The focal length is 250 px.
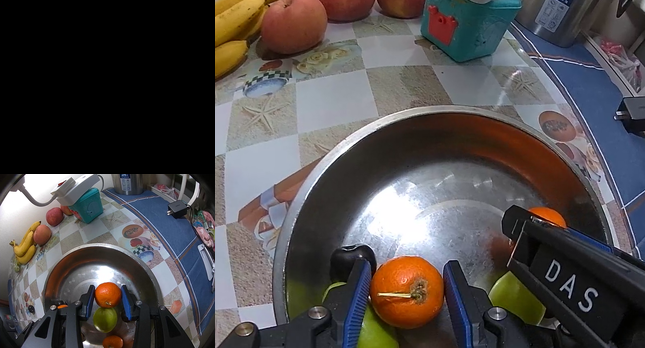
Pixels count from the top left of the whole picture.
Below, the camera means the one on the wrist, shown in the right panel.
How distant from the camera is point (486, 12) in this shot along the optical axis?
0.188 m

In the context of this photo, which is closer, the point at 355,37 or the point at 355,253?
the point at 355,253

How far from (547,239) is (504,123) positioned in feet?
0.425

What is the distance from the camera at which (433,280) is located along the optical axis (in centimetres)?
10.4

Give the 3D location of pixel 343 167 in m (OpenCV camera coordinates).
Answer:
(-0.052, -0.004, 0.142)

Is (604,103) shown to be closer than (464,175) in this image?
No

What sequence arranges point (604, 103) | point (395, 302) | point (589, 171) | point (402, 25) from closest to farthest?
1. point (395, 302)
2. point (589, 171)
3. point (402, 25)
4. point (604, 103)

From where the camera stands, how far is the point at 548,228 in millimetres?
66

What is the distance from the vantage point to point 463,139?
18.3cm

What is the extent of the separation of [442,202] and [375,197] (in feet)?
0.153

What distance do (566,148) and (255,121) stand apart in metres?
0.291

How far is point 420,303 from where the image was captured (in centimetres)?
9.5

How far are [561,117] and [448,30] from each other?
151 millimetres

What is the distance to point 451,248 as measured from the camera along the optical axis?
0.162 m

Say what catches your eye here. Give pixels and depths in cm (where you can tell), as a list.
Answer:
- dark plum [354, 257]
- orange [406, 293]: 9.5 cm
- teal box [464, 25]: 20.6 cm
- steel bowl [360, 143]: 14.6 cm

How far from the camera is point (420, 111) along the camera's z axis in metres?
0.166

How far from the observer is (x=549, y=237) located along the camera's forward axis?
64 mm

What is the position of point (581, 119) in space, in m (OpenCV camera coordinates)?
(0.188, -0.071, 0.261)
